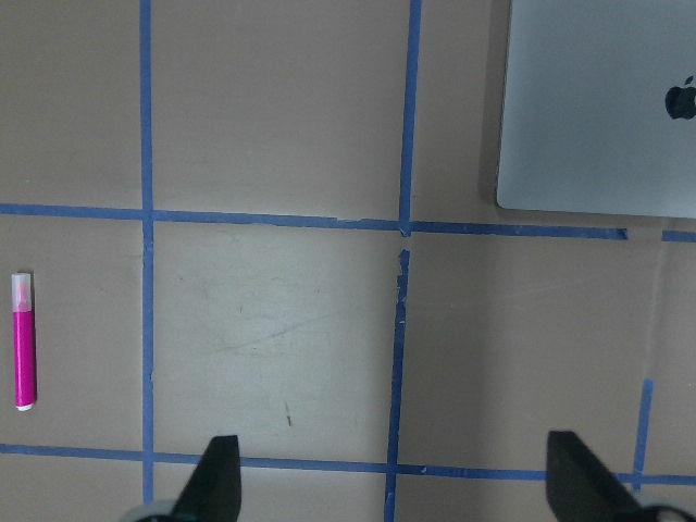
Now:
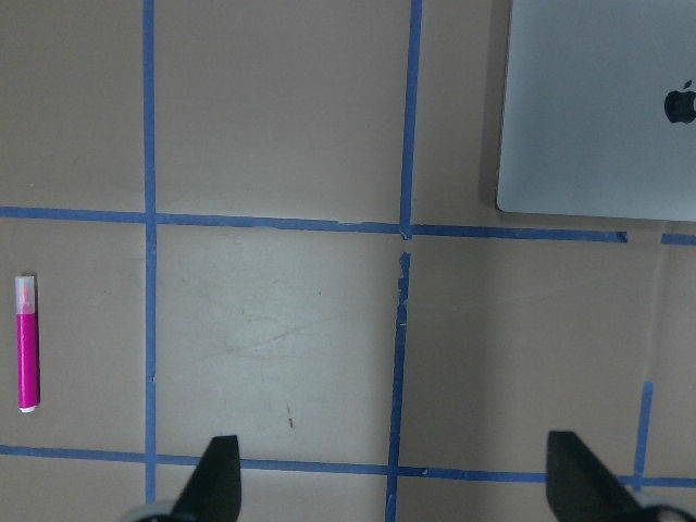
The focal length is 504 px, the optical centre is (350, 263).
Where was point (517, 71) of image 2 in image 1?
[517, 66]
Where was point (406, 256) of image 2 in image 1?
[405, 253]
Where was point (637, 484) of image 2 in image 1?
[637, 482]
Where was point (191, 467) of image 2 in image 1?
[190, 465]
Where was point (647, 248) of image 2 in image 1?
[647, 245]
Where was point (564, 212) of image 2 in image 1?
[565, 209]
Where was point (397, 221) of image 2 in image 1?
[396, 218]
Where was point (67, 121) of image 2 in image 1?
[64, 117]
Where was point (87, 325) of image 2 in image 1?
[84, 323]
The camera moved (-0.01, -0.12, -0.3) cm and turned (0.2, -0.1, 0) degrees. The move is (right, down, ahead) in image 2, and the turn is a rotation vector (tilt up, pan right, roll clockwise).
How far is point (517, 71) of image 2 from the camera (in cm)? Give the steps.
Same point in image 1: (517, 66)
Lens distortion: small
Without the rotation = (517, 66) rotated by (-0.2, 0.1, 0) degrees = (518, 68)
Disparity in y = 68 - 71 = -3 px, too small to triangulate
Depth by eye: about 44.6 cm
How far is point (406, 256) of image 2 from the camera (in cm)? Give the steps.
Same point in image 1: (405, 253)
Lens distortion: small
Without the rotation = (405, 253) rotated by (-0.2, 0.1, 0) degrees = (406, 255)
Disparity in y = 255 - 256 = -1 px, too small to triangulate
Depth by eye: about 47.5 cm
